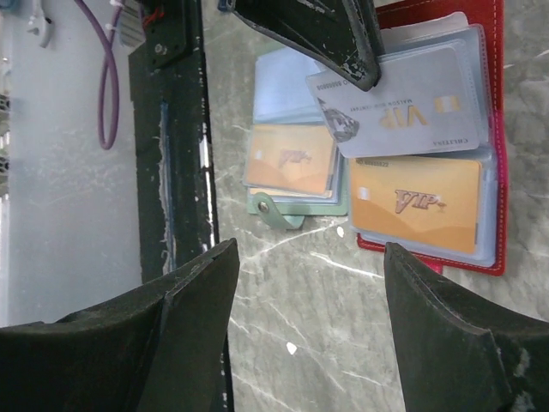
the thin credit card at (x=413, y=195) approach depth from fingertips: 3 in
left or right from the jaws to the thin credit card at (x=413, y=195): Right
